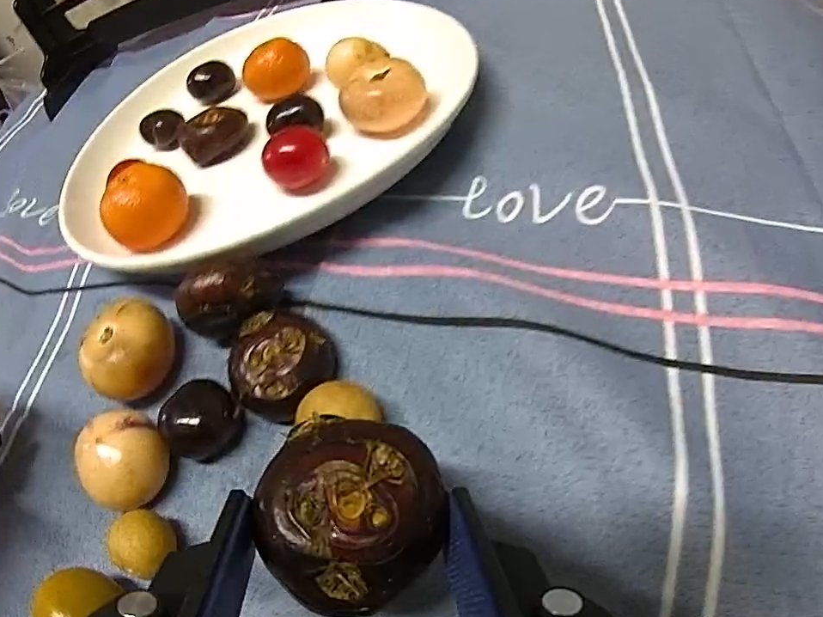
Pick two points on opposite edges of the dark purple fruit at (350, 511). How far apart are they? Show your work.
Real size ≈ 4.5 cm
Edges: (350, 420), (350, 614)
Size in pixels = 614 − 420 = 194 px
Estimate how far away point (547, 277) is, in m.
0.19
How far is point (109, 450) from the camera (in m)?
0.18
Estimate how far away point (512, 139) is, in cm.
22.9
